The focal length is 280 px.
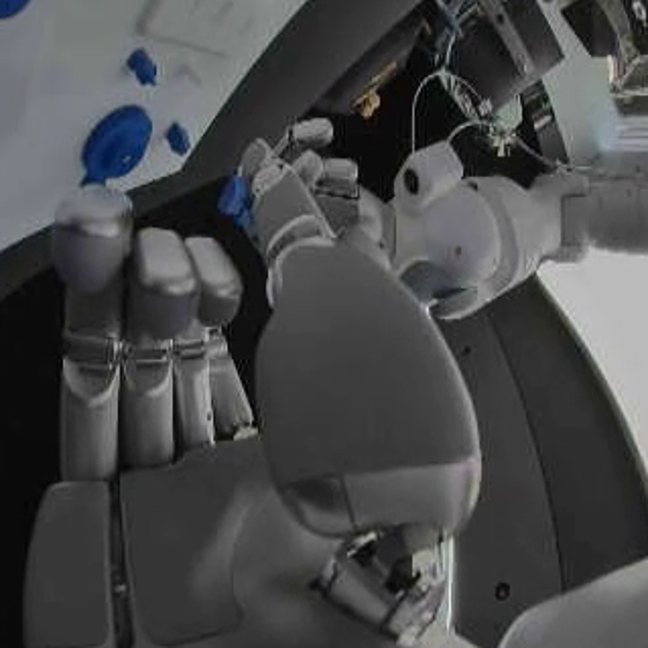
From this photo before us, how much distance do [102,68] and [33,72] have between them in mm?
45

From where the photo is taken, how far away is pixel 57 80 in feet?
0.22

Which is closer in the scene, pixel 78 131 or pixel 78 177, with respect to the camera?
pixel 78 131

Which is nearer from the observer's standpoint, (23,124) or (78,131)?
(23,124)

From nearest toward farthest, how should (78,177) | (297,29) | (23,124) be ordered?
(23,124) → (78,177) → (297,29)

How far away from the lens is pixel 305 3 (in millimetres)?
199

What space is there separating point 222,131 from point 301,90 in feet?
0.66

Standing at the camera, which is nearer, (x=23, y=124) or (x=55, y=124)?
(x=23, y=124)

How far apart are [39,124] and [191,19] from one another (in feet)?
0.35

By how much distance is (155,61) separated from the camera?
4.72 inches

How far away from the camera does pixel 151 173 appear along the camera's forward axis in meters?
0.24

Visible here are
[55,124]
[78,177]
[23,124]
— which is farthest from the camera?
[78,177]

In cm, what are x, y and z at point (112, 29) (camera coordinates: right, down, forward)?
(-9.9, -11.8, 7.4)

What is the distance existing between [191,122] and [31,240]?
0.19 metres

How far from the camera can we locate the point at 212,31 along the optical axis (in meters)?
0.13

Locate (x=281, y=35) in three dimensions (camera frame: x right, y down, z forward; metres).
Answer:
(-0.032, -0.245, 0.224)

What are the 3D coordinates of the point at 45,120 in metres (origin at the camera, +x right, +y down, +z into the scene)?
(-0.147, -0.086, 0.077)

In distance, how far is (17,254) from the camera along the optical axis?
13.0cm

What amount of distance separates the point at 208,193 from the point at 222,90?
0.76 meters

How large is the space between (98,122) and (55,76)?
0.191ft

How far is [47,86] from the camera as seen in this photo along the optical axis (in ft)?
0.21

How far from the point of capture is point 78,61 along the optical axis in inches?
2.79

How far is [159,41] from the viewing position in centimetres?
10.8
